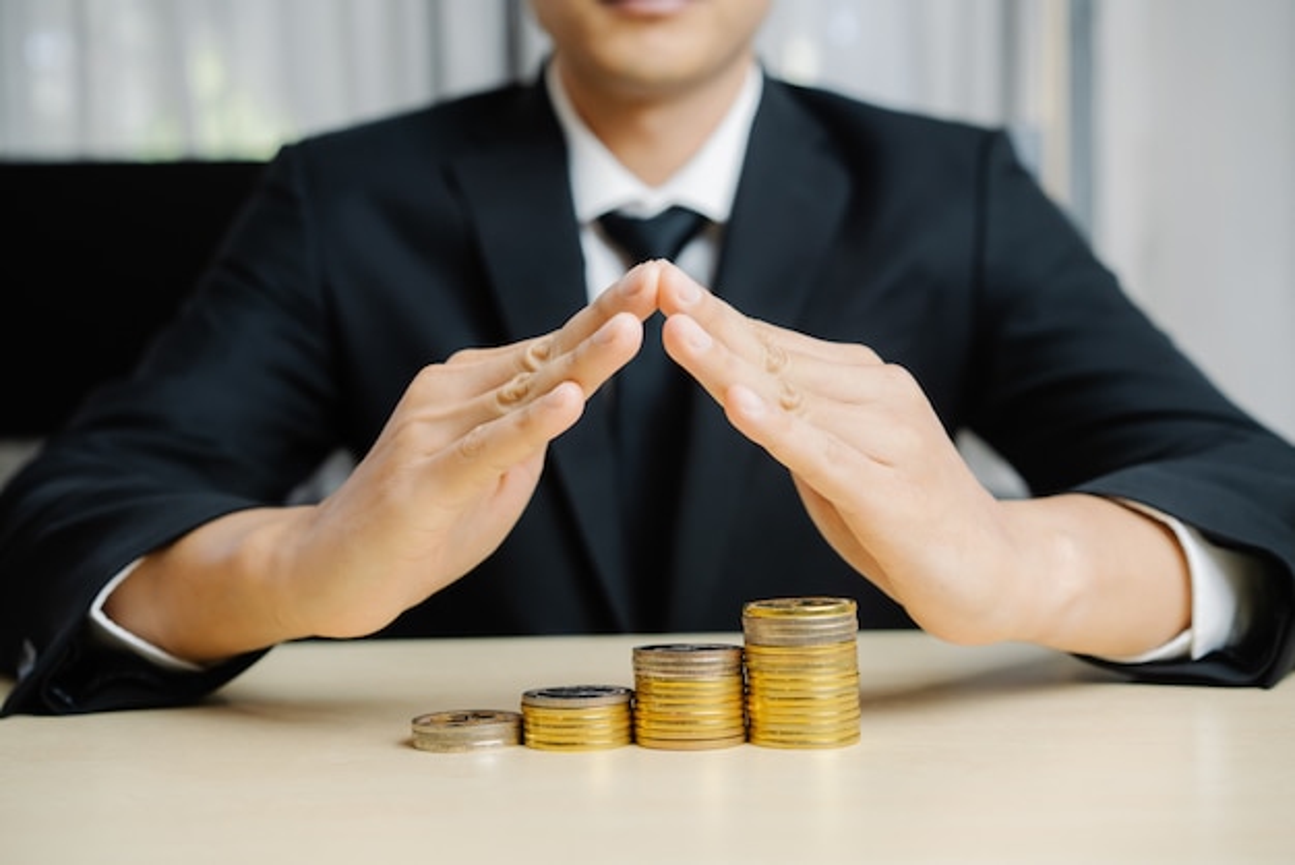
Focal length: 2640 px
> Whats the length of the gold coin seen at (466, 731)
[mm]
about 29 mm
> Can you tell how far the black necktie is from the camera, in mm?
about 986 mm
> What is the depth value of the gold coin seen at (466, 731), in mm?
about 697 mm
